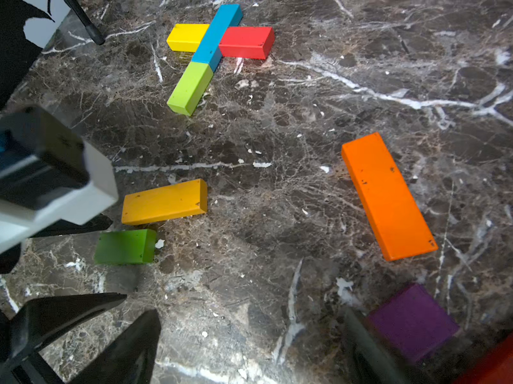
(1) Is the yellow block at (179, 200) inside 6 cm of the manipulator's finger tips?
a. Yes
b. No
Solution: b.
(2) Is the green block at (185, 96) inside 10 cm of the manipulator's finger tips?
a. No
b. Yes
Solution: a.
(3) Is the blue block at (228, 16) inside 63 cm of the manipulator's finger tips?
a. Yes
b. No
Solution: a.
(4) Is the red block at (245, 42) inside 20 cm of the manipulator's finger tips?
a. Yes
b. No
Solution: b.
